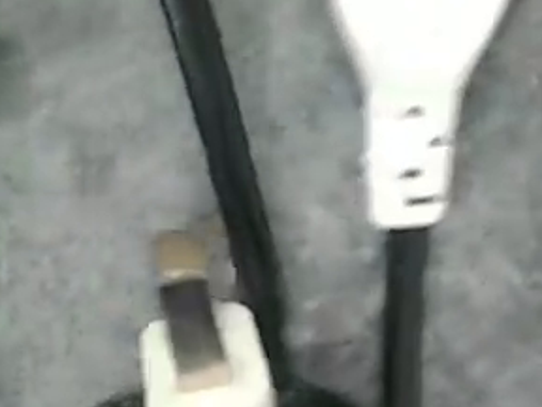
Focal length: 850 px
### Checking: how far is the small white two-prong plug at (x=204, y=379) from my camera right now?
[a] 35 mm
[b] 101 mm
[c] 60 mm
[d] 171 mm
b

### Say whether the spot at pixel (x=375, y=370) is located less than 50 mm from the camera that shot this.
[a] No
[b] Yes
a

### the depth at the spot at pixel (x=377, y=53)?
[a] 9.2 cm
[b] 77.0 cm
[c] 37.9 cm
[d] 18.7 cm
a

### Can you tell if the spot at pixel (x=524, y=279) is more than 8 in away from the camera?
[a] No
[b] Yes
a

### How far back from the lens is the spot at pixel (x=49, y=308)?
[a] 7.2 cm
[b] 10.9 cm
b

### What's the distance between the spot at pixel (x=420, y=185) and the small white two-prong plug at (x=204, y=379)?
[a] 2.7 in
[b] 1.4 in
b

